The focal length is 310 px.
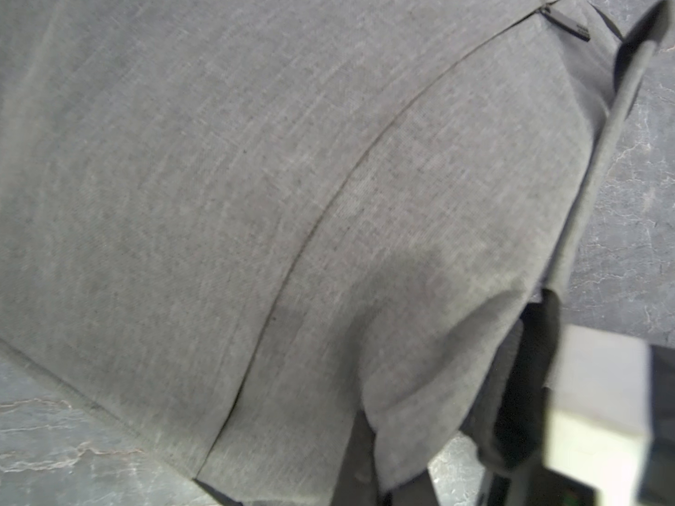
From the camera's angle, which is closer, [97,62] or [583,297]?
[97,62]

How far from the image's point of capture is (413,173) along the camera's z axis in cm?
9.1

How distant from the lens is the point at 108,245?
125mm

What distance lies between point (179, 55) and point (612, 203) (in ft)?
1.074

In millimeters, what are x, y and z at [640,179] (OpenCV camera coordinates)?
(278, -63, 253)

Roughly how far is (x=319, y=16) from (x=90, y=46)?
0.096m

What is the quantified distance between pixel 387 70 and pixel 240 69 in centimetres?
5.2

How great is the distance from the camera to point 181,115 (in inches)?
4.60

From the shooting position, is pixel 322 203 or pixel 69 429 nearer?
pixel 322 203

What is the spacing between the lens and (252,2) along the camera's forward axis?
11.7cm

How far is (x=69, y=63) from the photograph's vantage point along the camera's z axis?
0.138 meters

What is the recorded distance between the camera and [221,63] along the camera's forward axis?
116 mm

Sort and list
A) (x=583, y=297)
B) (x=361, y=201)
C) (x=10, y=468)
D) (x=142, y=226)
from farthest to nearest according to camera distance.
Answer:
(x=583, y=297), (x=10, y=468), (x=142, y=226), (x=361, y=201)

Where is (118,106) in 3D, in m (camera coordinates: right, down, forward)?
(-0.081, -0.052, 0.127)

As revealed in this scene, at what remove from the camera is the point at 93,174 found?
12.7cm

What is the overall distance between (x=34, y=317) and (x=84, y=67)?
0.330 feet

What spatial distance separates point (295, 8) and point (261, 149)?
0.052m

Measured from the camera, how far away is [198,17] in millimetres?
122

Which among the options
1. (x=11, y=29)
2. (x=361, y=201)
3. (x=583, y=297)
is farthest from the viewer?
(x=583, y=297)

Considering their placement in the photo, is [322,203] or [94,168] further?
[94,168]

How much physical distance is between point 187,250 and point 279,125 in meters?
0.051

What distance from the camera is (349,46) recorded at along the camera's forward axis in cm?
10.5

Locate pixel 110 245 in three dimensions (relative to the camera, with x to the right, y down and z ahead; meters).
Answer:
(-0.083, -0.002, 0.125)
